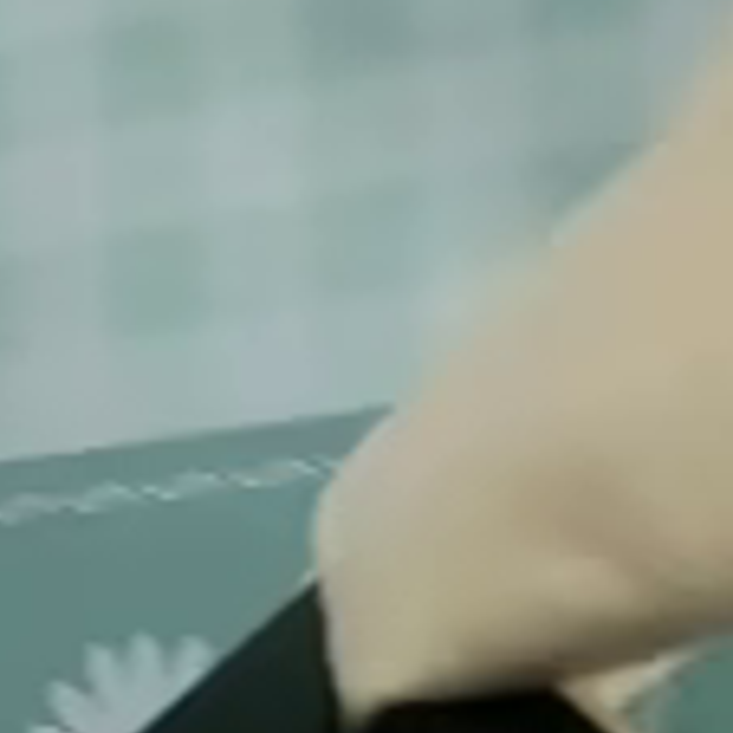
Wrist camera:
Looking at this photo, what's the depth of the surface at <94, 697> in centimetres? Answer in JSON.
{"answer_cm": 56.9}
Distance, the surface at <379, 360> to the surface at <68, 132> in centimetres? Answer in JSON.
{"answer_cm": 14.7}
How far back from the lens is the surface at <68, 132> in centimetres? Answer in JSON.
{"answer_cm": 55.4}
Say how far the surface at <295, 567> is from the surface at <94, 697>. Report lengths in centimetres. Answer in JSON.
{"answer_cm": 9.8}
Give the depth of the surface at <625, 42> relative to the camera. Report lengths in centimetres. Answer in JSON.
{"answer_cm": 48.9}
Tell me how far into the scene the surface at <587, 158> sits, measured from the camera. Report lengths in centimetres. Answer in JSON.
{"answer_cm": 49.8}
